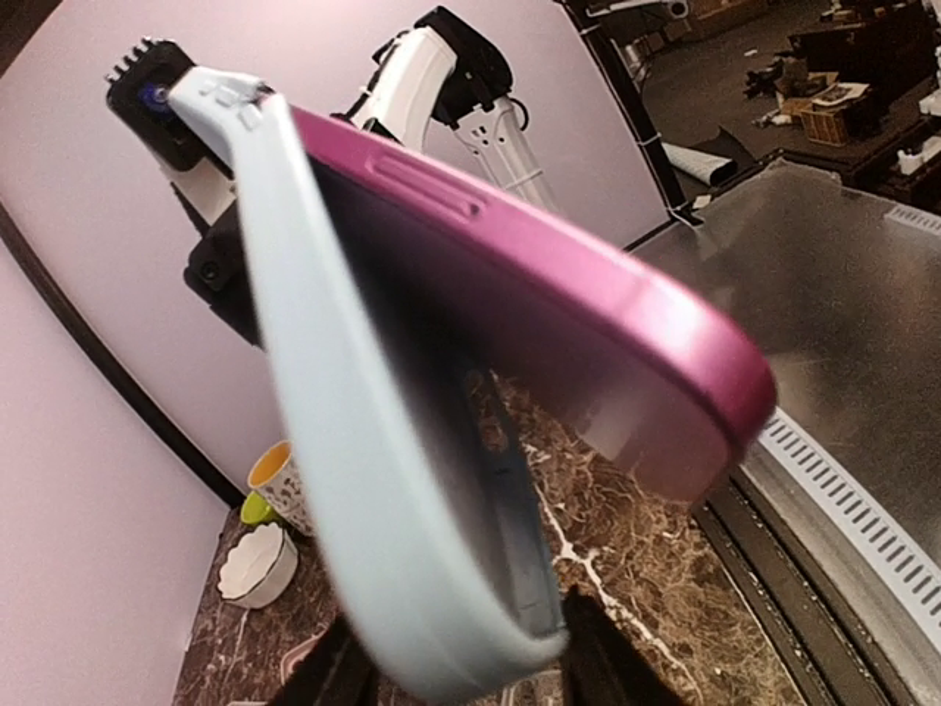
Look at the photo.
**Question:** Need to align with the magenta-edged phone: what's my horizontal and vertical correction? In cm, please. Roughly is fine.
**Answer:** Roughly 2 cm right and 7 cm up.

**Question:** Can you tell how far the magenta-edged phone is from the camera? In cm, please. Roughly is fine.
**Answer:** Around 4 cm.

